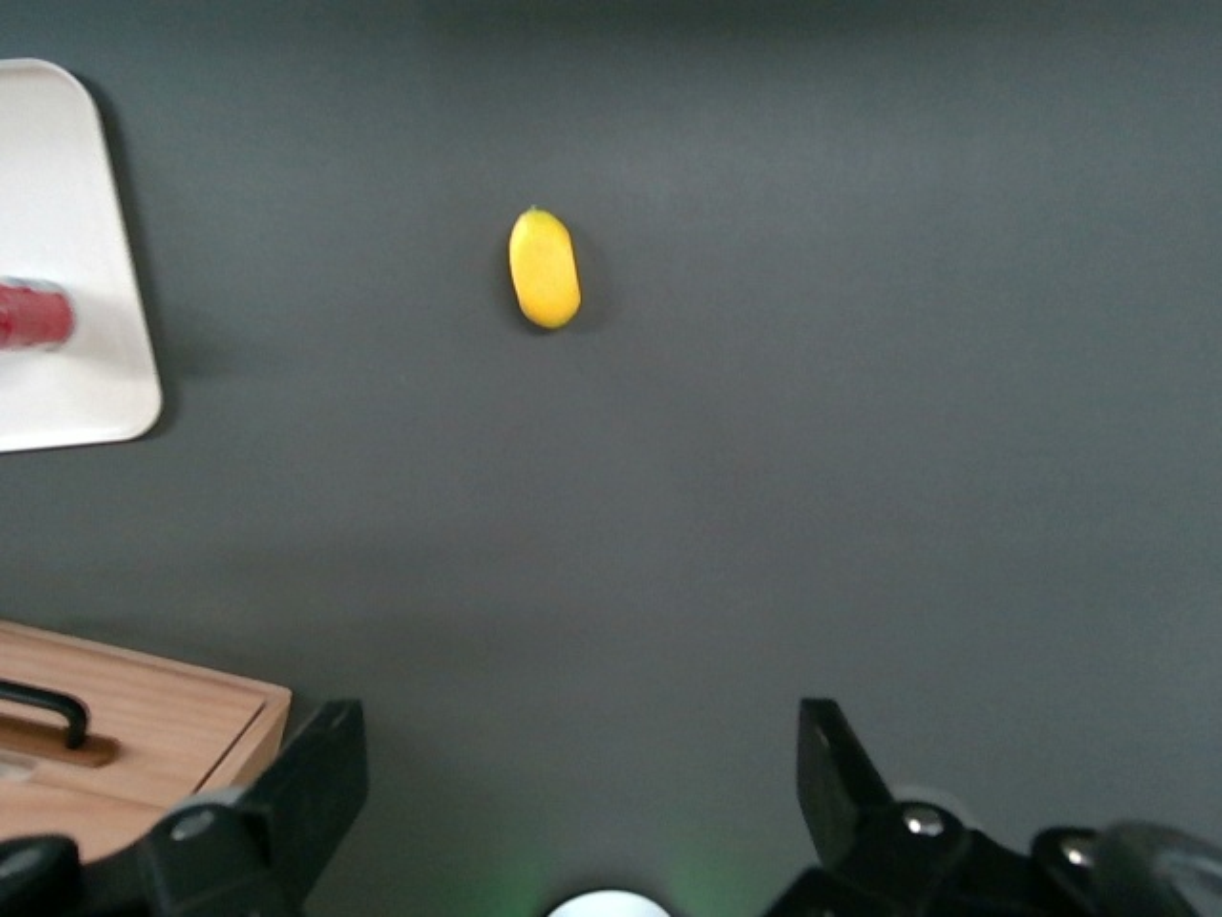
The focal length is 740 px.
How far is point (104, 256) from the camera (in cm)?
52.8
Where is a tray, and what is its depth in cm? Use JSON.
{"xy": [77, 365], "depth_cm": 54.0}
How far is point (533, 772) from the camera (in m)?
0.64
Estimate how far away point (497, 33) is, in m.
0.53
